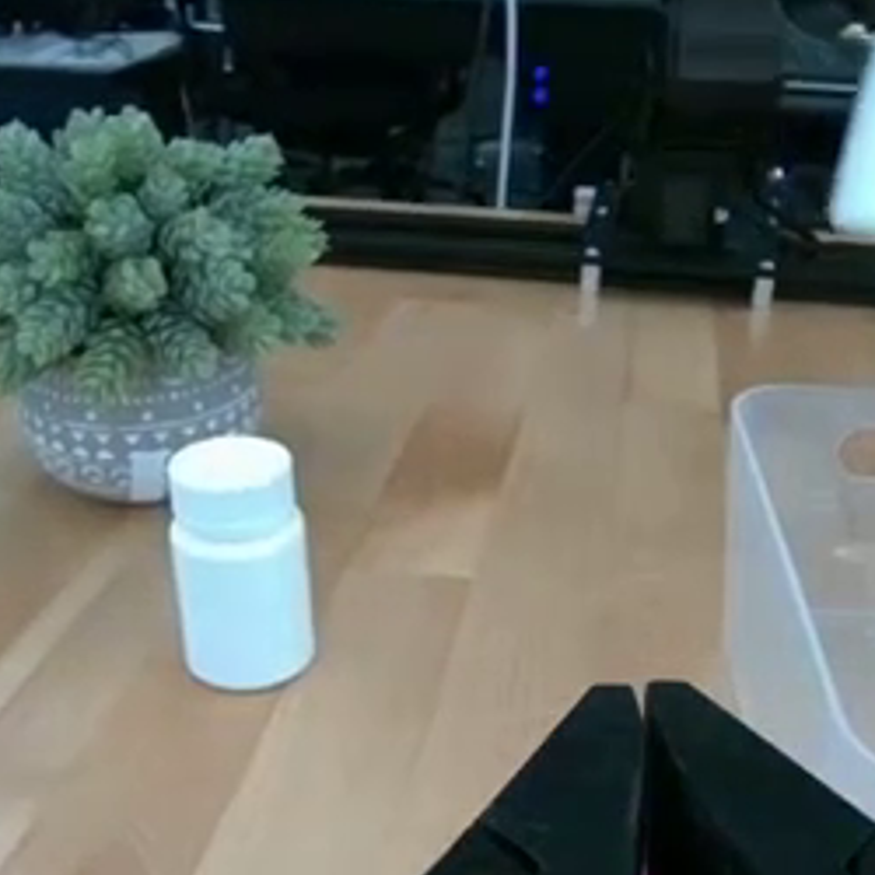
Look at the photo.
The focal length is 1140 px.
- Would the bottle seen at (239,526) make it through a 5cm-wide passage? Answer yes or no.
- yes
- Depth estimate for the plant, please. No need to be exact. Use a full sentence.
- The plant appears at a camera distance of 40cm.
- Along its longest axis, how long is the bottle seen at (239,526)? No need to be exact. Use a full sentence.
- The overall length of the bottle seen at (239,526) works out to 8cm.
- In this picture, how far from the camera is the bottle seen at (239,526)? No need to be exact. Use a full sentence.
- In this image, the depth of the bottle seen at (239,526) is roughly 33cm.
